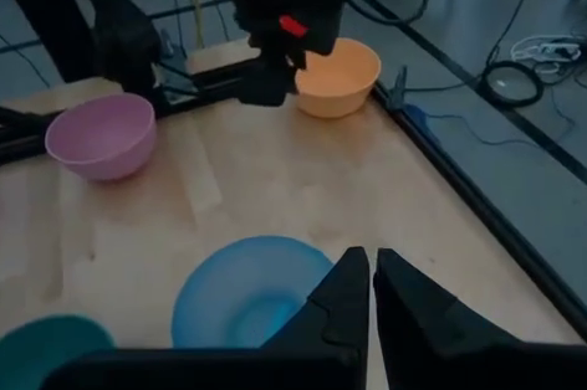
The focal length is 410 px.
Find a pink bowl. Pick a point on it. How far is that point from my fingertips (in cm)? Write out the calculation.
Where the fingertips would meet: pixel (363, 264), depth ≈ 10.9 cm
Pink bowl: pixel (101, 137), depth ≈ 62.3 cm
Ahead = object depth - fingertip depth = 62.3 - 10.9 = 51.4 cm
Right of the fingertips ≈ -35.6 cm
Down from the fingertips ≈ -10.9 cm
Total distance = √(ahead² + right² + down²) = √(51.4² + (-35.6)² + (-10.9)²) = 63.5 cm
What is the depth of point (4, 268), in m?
0.51
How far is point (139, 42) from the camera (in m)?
0.57
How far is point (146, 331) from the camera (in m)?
0.45
